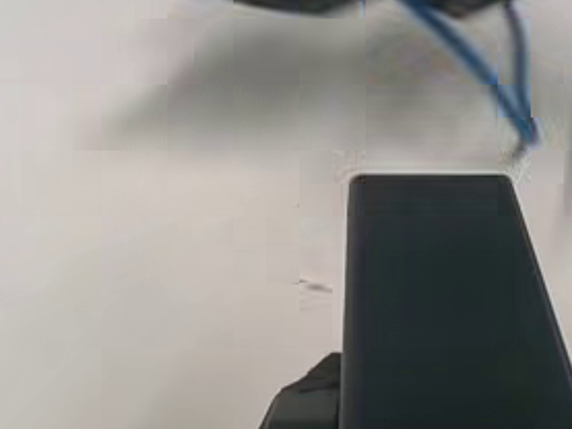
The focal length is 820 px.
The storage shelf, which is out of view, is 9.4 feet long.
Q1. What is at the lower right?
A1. A dark, flat-faced rectangular gripper part

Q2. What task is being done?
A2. Unclear; no object is visibly being handled.

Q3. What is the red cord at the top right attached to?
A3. The cord is blue, not red; its attachment isn't clear.

Q4. Guess how far the spot at x=465, y=401 is from the lens. Measure in mm.
A4. 64

Q5. distance from camera to the spot at x=504, y=260, in mm?
A5. 83

Q6. Along the viewing direction, how far away is the spot at x=397, y=316, in mm?
A6. 76

Q7. How far from the camera would you say the point at x=447, y=421 is, in mm?
A7. 61

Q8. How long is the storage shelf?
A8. The storage shelf is 9.4 feet long.

